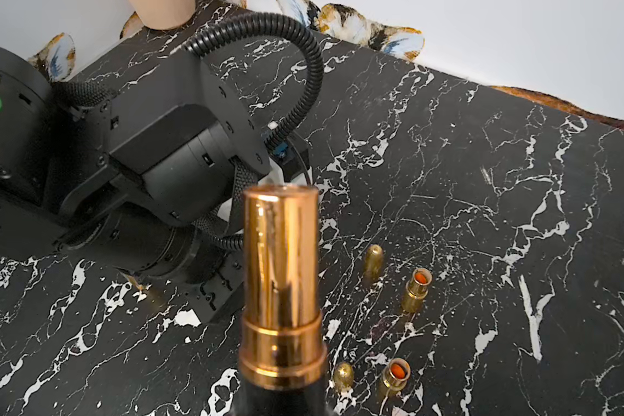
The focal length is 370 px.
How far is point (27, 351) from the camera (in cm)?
37.8
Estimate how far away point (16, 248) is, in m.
0.170
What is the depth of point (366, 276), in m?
0.394
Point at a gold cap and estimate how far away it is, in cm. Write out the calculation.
Position in the image: (284, 349)
Edges: (282, 185), (282, 388)
Apparent span = 388 - 185 = 203 px
Physical span ≈ 3.7 cm
Depth = focal length * physical span / apparent span = 370 * 3.7 / 203 = 6.7 cm
